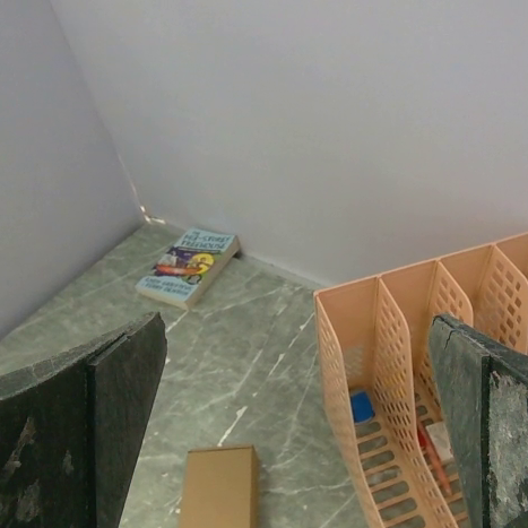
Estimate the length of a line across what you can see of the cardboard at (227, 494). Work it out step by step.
Physical span: about 9.7 cm
Edges: (183, 493), (257, 495)
Span in pixels = sqrt((257 - 183)^2 + (495 - 493)^2) = 74 px
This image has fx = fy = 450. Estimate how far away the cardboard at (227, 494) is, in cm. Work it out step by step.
Depth = focal length * physical span / span in pixels = 450 * 9.7 / 74 = 59.0 cm
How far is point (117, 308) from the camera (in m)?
0.890
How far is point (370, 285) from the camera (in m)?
0.540
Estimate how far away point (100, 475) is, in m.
0.103
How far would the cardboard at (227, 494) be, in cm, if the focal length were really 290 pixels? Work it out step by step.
Depth = focal length * physical span / span in pixels = 290 * 9.7 / 74 = 38.0 cm
